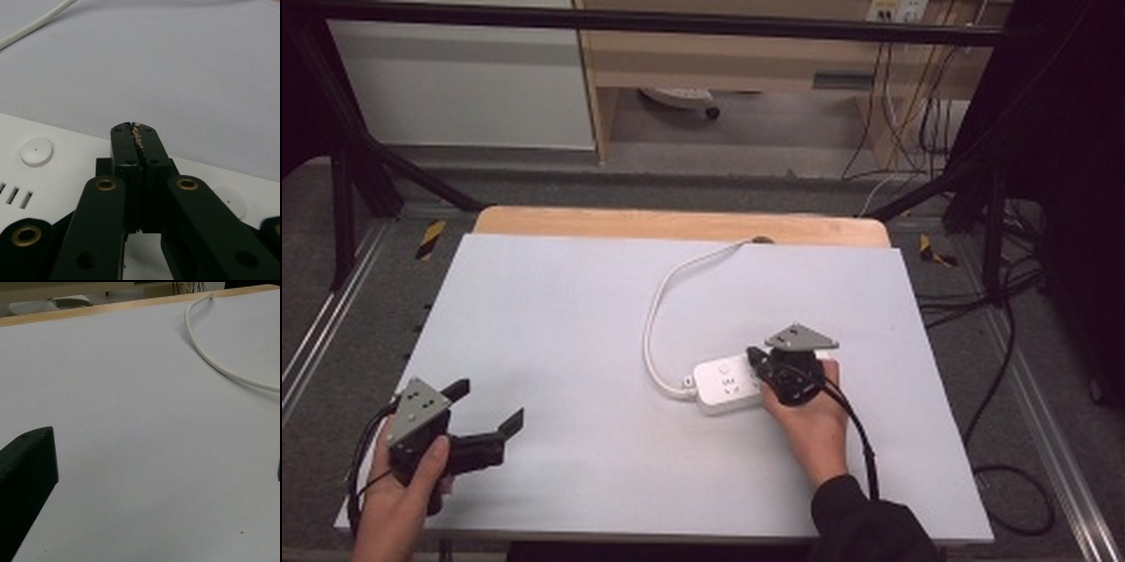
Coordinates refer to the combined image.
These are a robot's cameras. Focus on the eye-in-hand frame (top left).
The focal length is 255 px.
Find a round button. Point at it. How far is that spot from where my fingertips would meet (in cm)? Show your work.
Where the fingertips would meet: pixel (129, 154), depth ≈ 11.2 cm
Round button: pixel (36, 152), depth ≈ 11.6 cm
Ahead = object depth - fingertip depth = 11.6 - 11.2 = 0.4 cm
Right of the fingertips ≈ -4.2 cm
Down from the fingertips ≈ -0.1 cm
Total distance = √(ahead² + right² + down²) = √(0.4² + (-4.2)² + (-0.1)²) = 4.2 cm
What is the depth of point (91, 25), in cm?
25.0
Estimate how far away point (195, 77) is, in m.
0.198
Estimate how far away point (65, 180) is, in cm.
10.9
